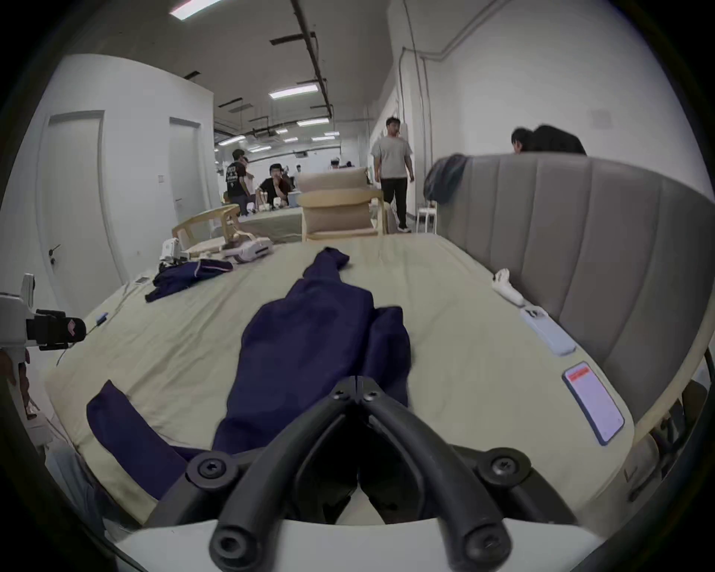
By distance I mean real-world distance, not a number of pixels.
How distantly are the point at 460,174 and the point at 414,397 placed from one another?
31.15 inches

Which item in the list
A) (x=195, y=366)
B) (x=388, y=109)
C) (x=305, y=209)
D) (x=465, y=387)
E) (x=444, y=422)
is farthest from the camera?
(x=388, y=109)

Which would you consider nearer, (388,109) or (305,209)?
(305,209)

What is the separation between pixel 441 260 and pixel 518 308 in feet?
1.09

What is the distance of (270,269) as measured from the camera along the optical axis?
2.410 ft

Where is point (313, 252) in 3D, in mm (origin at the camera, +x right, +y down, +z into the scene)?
(-183, -142, 866)

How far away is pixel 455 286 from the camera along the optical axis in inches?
21.01

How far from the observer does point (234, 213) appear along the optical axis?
4.765 ft

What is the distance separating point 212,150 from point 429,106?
3864 mm

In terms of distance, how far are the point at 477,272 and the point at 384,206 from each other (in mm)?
859

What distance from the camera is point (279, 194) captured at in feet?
9.65

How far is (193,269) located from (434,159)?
3755mm

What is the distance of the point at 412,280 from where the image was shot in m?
0.58

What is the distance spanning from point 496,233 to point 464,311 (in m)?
0.31

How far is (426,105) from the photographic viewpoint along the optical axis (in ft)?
8.48

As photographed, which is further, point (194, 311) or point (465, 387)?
point (194, 311)

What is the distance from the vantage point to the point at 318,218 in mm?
1204

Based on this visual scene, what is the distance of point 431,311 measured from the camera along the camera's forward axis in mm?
446

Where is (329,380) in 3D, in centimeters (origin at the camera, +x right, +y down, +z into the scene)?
(-3.6, 12.0, 25.4)

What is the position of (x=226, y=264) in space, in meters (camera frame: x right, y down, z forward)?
(-0.536, -0.093, 0.763)

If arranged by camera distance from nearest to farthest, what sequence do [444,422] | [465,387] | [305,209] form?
1. [444,422]
2. [465,387]
3. [305,209]

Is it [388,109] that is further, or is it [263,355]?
[388,109]

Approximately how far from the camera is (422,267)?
653mm
